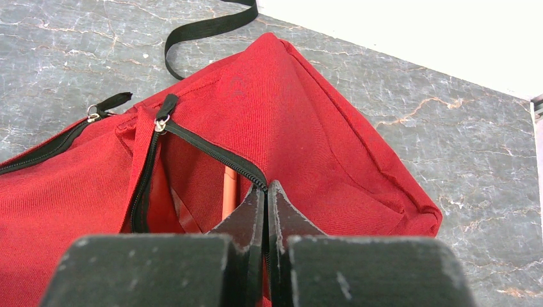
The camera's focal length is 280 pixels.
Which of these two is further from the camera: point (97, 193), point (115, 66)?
point (115, 66)

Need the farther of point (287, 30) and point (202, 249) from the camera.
point (287, 30)

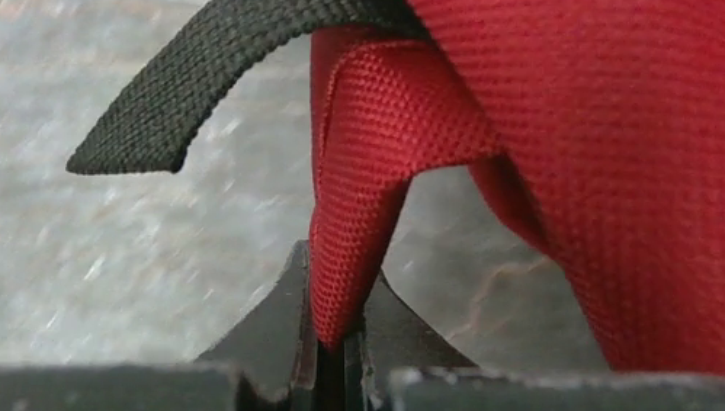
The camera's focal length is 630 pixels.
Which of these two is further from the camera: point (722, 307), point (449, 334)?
point (449, 334)

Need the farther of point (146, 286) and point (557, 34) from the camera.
point (146, 286)

